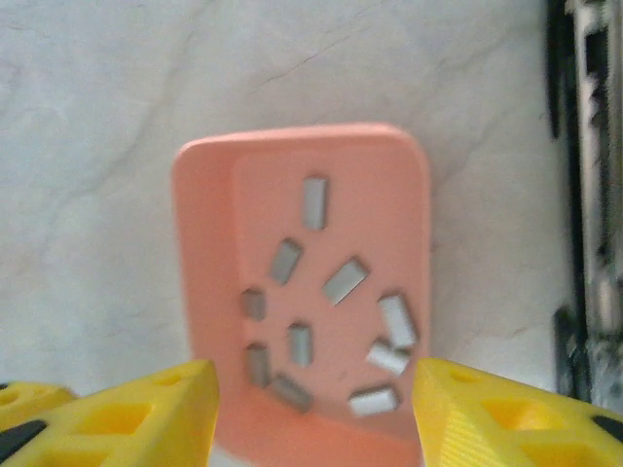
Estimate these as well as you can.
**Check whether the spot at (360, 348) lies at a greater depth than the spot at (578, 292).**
yes

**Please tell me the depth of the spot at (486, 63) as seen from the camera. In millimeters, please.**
161

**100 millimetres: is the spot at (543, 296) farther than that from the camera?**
yes

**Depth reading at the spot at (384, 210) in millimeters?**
193

